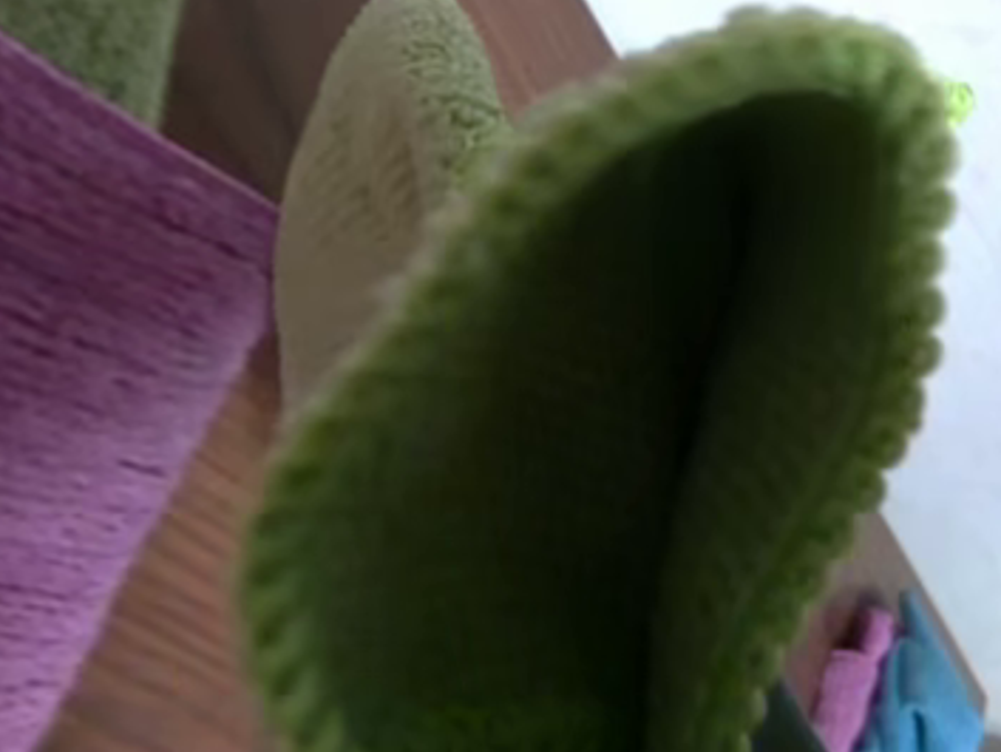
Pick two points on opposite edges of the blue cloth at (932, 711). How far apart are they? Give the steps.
True span ≈ 7.3 cm
Edge pixels: (878, 695), (981, 727)
Span in the image = √((981 - 878)² + (727 - 695)²) = 108 px
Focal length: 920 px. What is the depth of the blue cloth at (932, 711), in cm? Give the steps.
Depth = focal length × true span / span in the image = 920 × 7.3 / 108 = 62.2 cm
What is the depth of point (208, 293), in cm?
16.0
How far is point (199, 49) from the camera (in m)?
0.22
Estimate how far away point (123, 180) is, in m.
0.14
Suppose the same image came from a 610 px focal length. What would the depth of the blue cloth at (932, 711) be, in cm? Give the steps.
Depth = focal length × true span / span in the image = 610 × 7.3 / 108 = 41.2 cm
